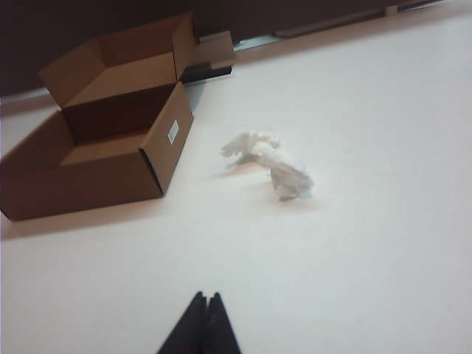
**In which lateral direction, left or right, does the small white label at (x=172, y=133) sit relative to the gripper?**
left

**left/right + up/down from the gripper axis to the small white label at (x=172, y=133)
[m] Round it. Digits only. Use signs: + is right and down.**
[-0.08, 0.09]

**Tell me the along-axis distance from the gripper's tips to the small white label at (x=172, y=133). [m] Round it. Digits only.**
0.32

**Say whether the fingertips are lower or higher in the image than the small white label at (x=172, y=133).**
lower

